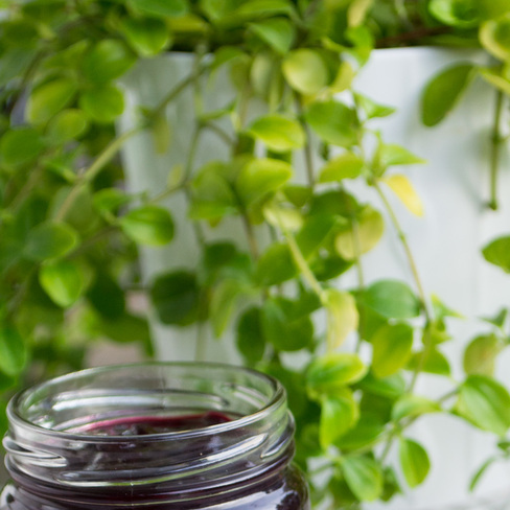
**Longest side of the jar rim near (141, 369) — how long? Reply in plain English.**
It measures roughly 7.0 centimetres.

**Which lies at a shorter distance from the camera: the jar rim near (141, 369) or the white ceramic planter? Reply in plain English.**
I'd say the jar rim.

